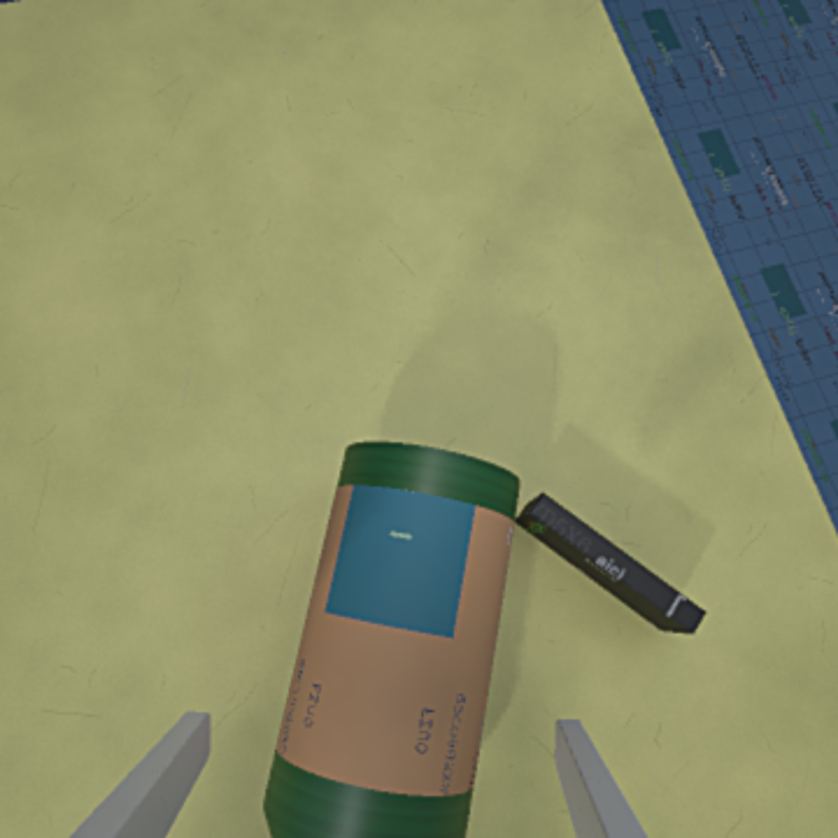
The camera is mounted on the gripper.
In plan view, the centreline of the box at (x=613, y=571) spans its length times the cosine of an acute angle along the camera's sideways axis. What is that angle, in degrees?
37
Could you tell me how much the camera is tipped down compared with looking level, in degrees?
74
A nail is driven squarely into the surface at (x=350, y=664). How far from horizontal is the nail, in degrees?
65
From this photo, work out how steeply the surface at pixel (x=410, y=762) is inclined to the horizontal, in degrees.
16
